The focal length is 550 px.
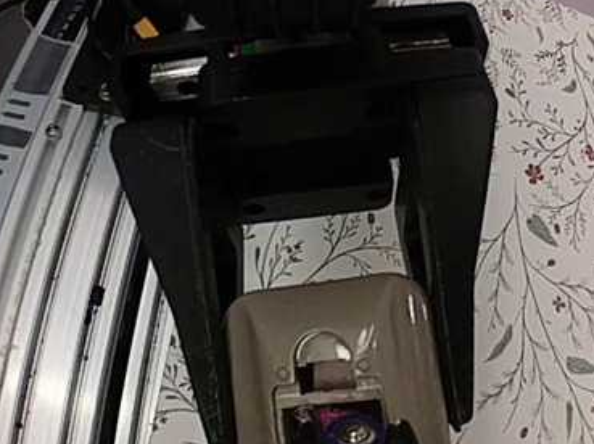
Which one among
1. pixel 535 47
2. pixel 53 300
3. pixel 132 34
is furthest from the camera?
pixel 535 47

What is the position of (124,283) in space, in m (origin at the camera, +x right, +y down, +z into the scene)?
(-0.106, 0.039, 0.326)

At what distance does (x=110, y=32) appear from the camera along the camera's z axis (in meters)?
0.367

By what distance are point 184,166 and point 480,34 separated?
8.1cm

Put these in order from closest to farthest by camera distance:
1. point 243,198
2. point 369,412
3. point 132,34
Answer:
1. point 369,412
2. point 243,198
3. point 132,34

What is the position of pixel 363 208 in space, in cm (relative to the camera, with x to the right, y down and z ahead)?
(2.1, -0.4, 17.8)

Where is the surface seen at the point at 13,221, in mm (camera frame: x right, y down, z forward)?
(-182, 3, 322)

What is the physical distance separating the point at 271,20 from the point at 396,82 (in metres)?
0.040

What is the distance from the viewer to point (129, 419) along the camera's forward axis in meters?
0.298

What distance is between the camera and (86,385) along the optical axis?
0.978 feet

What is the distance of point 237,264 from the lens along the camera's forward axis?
0.158 metres

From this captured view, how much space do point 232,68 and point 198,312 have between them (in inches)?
2.26

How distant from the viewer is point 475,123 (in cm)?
11.8

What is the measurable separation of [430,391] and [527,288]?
0.298m

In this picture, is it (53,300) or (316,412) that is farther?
(53,300)

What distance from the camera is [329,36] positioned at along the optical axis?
0.128 metres

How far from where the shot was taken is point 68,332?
30.7cm

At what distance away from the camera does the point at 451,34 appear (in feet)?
0.437

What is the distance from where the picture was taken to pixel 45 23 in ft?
1.246

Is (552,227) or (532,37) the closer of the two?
(552,227)

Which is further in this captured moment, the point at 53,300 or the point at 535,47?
the point at 535,47

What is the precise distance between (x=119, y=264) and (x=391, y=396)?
0.254 metres

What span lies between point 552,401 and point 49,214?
36.1 cm
